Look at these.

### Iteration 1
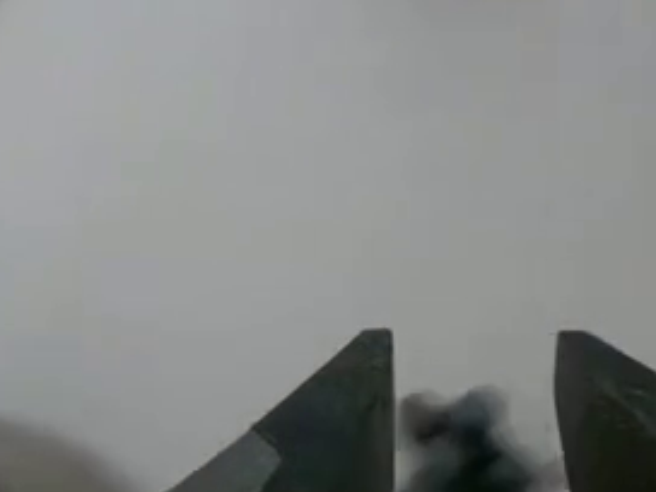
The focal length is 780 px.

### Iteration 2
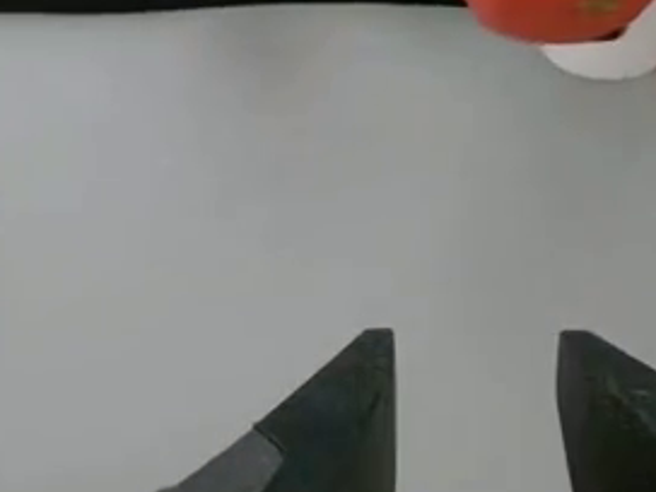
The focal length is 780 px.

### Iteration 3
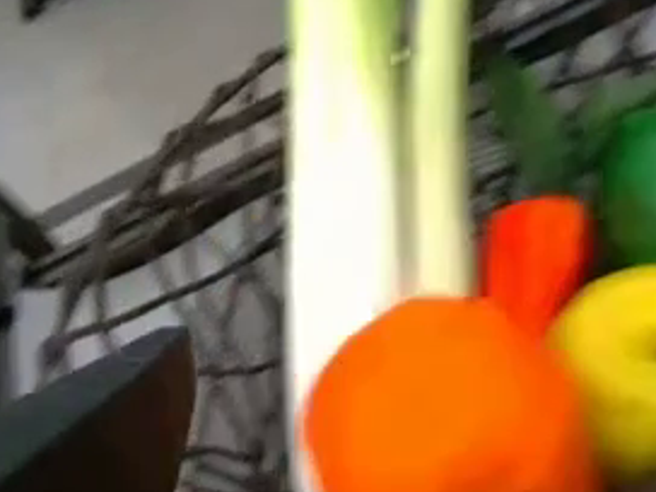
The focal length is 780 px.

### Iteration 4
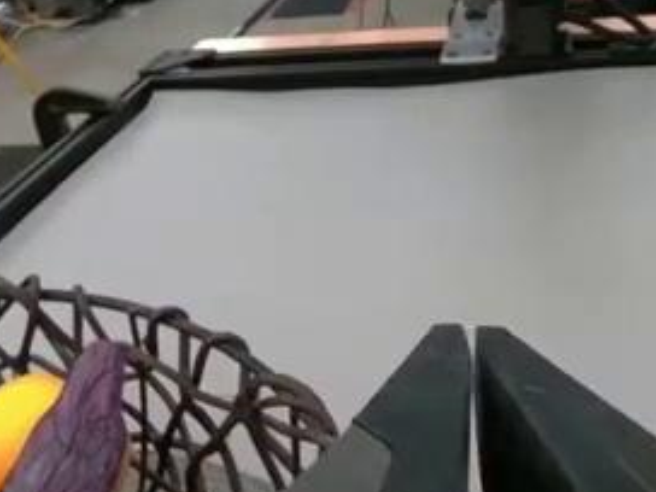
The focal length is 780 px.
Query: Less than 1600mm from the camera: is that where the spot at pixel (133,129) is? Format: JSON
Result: {"estimate": true}
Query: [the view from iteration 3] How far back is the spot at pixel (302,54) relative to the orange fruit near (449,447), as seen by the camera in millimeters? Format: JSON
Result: {"estimate_mm": 99}
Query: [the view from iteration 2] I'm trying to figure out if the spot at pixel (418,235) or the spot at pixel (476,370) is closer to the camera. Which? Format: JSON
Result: {"estimate": "spot at pixel (476,370)"}
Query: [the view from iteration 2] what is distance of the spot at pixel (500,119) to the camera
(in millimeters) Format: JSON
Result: {"estimate_mm": 539}
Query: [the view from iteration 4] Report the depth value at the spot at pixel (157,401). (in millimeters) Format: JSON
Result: {"estimate_mm": 268}
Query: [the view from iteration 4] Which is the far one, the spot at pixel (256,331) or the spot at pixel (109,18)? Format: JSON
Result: {"estimate": "spot at pixel (109,18)"}
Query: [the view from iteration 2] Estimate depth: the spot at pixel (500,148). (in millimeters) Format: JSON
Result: {"estimate_mm": 519}
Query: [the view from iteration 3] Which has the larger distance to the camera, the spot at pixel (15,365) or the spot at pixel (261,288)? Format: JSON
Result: {"estimate": "spot at pixel (15,365)"}
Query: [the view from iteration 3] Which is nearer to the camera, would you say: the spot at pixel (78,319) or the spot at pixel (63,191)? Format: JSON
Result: {"estimate": "spot at pixel (78,319)"}
